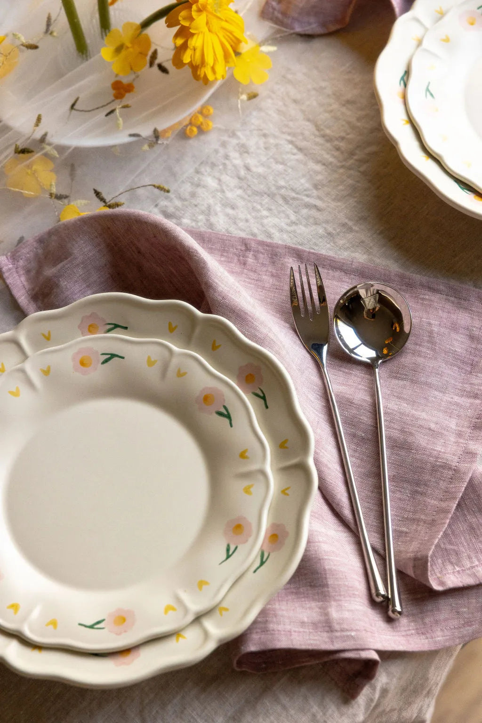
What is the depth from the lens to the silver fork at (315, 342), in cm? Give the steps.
Opposite edges: (305, 265), (373, 599)
Physical size across the view ≈ 35.0 cm
Size in the image = √((373 - 305)² + (599 - 265)²) = 341 px
Focal length ≈ 600 px
Distance from the camera = focal length · physical size / size in the image = 600 · 35.0 / 341 = 61.6 cm
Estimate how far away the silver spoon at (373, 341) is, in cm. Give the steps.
Opposite edges: (388, 287), (388, 613)
Physical size across the view ≈ 33.7 cm
Size in the image = 613 - 287 = 326 px
Distance from the camera = focal length · physical size / size in the image = 600 · 33.7 / 326 = 62.0 cm
